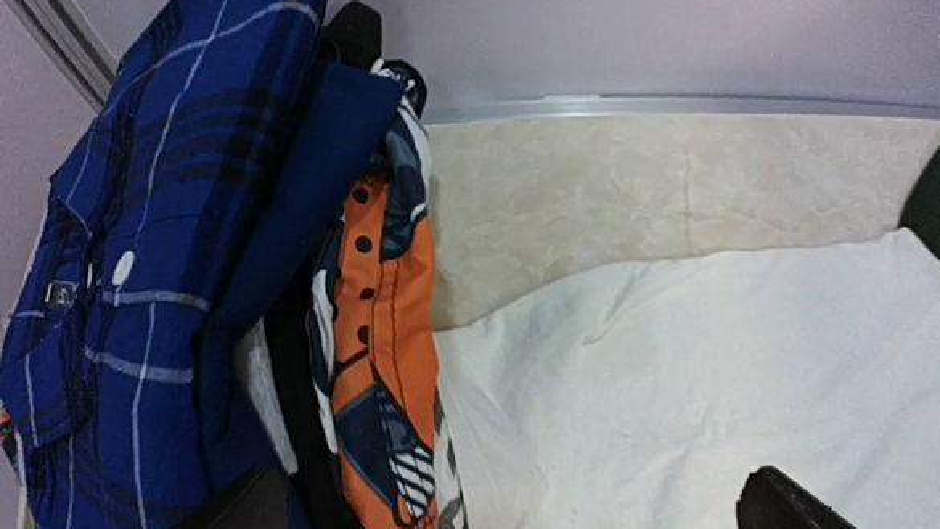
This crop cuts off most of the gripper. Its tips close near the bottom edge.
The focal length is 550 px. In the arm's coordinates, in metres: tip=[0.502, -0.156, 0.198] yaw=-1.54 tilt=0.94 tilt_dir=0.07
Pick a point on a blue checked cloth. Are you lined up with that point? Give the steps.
Blue checked cloth: at (166, 208)
Going straight down, the gripper lands at: (534, 505)
Gap right in the image ≈ -0.109 m
Gap up in the image ≈ 0.077 m
Image right, in the arm's axes = (cos(yaw), sin(yaw)) = (cos(-1.54), sin(-1.54)) = (0.031, -1.000)
Image up, in the arm's axes = (-sin(yaw), cos(yaw)) = (1.000, 0.031)
Move = gap right × image right + gap up × image up = -0.109 × (0.031, -1.000) + 0.077 × (1.000, 0.031) = (0.074, 0.111) m
Target = tip + move = (0.502, -0.156) + (0.074, 0.111) = (0.576, -0.045) m
Distance to move = √(0.074² + 0.111²) = 0.133 m
Lined up (within 0.02 m)? 0.133 ≥ 0.02, so no
